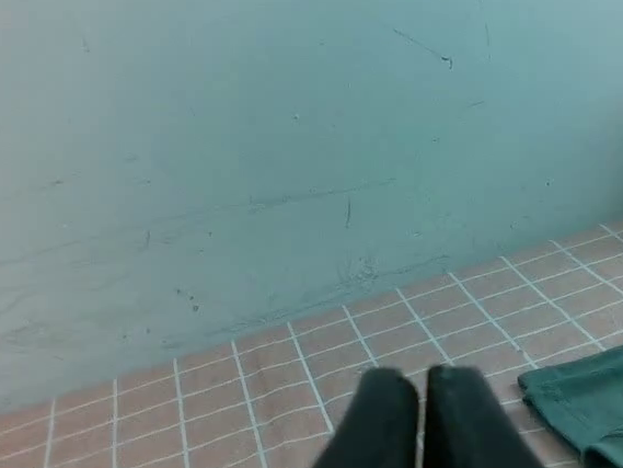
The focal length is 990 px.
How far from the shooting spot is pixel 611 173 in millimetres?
845

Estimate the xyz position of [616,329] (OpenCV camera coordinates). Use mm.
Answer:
(213, 67, 679)

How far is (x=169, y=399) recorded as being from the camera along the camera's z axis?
0.747m

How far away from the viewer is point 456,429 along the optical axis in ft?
0.322

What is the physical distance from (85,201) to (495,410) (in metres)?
0.675

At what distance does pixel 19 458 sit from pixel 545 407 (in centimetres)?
37.0

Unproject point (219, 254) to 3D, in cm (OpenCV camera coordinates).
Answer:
(-7.2, 1.6, 79.1)

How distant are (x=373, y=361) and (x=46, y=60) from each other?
0.313 m

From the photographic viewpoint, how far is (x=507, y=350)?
0.688 metres

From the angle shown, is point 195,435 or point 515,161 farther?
point 515,161

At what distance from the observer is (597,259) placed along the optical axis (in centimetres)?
79.1

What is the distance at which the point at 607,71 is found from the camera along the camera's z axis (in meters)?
0.810

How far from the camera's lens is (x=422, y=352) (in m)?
0.719

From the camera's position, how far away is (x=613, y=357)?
63.1 centimetres

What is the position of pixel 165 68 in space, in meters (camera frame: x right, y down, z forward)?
(-0.105, -0.120, 0.724)

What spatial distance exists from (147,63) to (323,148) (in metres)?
0.150

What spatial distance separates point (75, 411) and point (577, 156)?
45.4cm

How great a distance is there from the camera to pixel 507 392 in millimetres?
634

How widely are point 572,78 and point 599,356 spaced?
0.884ft
